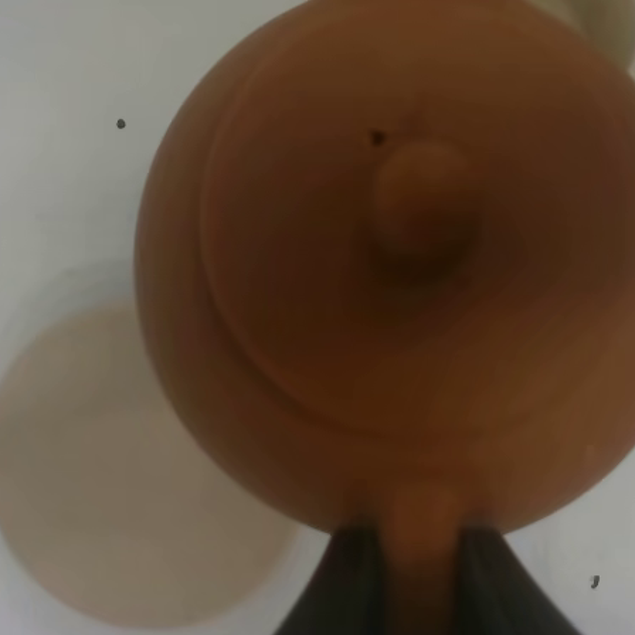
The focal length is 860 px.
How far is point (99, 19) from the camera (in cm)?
25.6
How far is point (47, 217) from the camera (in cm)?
26.4
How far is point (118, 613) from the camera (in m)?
0.295
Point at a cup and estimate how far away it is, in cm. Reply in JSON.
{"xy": [604, 13], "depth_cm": 24.9}
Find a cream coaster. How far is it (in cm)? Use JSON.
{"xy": [116, 475], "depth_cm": 28.4}
